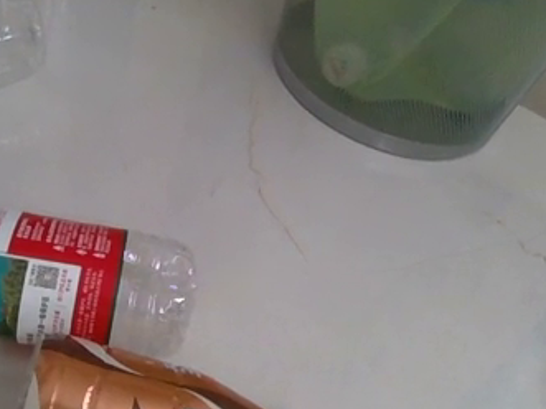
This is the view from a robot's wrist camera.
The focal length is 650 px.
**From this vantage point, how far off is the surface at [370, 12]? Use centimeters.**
about 46.3 cm

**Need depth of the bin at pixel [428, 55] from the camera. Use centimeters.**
about 46.8 cm

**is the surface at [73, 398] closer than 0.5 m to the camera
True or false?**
true

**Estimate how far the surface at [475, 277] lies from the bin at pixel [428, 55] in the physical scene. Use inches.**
about 6.3 in

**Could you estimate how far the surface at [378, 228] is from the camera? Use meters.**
about 0.464 m

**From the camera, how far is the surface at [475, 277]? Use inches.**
about 18.0 in

